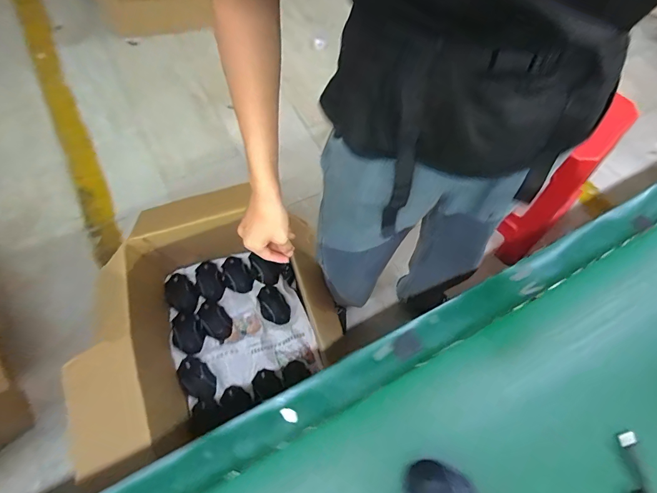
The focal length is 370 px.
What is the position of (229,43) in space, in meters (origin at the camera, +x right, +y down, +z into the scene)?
(-0.106, -0.221, 0.422)

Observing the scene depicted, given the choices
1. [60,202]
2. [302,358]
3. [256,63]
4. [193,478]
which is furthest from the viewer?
[60,202]

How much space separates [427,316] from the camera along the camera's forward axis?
0.458 metres

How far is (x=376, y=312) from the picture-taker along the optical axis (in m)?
1.170

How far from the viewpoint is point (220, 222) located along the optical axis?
38.08 inches

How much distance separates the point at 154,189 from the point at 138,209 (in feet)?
0.310

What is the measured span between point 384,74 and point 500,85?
11.3 centimetres

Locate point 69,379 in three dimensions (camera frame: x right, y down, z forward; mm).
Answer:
(-524, 273, 778)

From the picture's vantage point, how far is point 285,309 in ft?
3.445

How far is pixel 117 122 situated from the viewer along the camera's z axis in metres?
1.508

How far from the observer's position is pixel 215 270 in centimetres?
105.3

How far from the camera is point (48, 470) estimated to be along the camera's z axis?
1.032 meters

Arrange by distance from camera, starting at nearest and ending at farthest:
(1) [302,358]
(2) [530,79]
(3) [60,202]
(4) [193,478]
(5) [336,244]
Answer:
(2) [530,79] → (4) [193,478] → (5) [336,244] → (1) [302,358] → (3) [60,202]

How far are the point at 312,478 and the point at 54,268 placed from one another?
1.162 meters

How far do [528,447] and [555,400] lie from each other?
0.081 m

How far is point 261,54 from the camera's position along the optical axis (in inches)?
17.24

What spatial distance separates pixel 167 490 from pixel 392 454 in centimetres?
29.8

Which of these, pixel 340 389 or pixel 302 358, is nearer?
pixel 340 389

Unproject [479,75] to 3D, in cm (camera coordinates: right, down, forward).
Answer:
(14.3, -16.0, 34.4)

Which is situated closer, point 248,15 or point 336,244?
point 248,15

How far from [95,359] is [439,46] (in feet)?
2.777

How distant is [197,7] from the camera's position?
5.508 feet

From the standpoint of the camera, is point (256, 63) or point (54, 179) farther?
point (54, 179)
